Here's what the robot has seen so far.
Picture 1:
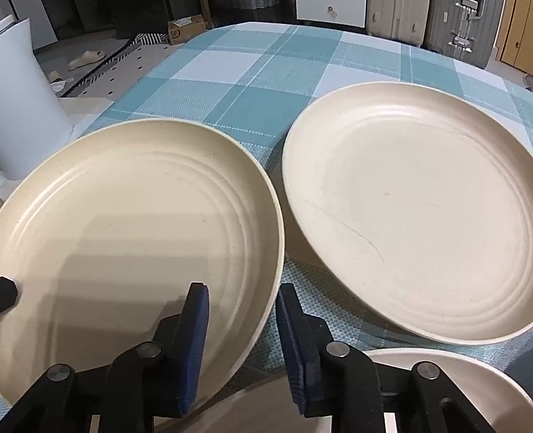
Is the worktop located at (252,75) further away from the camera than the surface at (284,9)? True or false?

False.

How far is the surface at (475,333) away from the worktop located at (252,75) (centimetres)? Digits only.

26.7

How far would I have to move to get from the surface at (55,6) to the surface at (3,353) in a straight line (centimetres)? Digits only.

333.3

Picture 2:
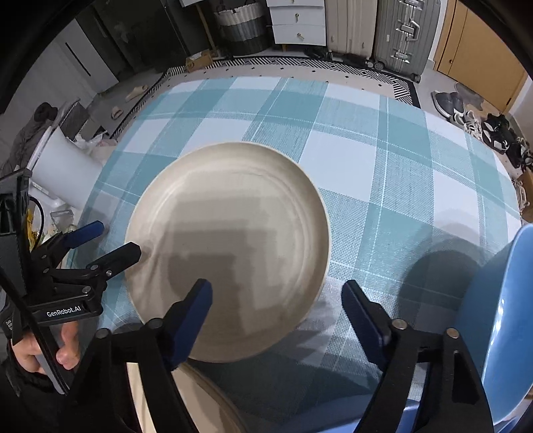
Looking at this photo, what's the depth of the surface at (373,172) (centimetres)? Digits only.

20.6

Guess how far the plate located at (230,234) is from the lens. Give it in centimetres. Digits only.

20.1

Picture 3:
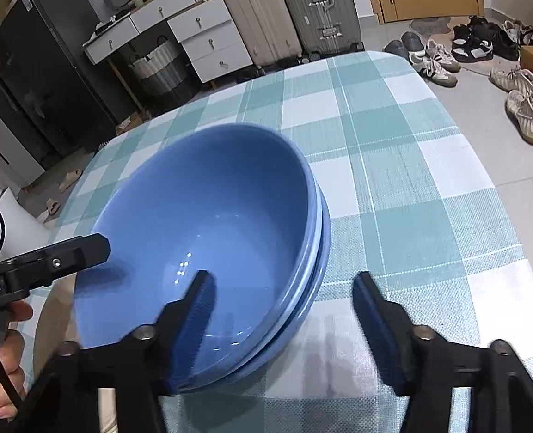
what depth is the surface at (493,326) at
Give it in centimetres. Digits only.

15.5

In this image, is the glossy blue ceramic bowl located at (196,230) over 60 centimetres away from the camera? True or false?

False.

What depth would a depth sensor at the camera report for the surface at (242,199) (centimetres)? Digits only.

23.6

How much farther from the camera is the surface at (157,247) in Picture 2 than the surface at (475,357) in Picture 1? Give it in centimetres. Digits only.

8.8

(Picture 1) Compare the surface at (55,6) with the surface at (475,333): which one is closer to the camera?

surface at (475,333)

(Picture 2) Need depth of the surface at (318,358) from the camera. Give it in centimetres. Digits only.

16.0

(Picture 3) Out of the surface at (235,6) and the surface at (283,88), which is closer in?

surface at (283,88)

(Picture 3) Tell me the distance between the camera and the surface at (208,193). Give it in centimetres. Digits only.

24.8

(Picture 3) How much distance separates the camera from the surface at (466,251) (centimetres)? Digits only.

20.2

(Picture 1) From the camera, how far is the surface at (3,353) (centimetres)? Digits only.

10.6

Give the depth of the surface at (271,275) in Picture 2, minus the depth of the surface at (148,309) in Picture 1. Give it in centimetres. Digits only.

5.4

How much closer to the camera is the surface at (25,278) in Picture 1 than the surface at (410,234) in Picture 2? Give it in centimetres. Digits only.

3.8

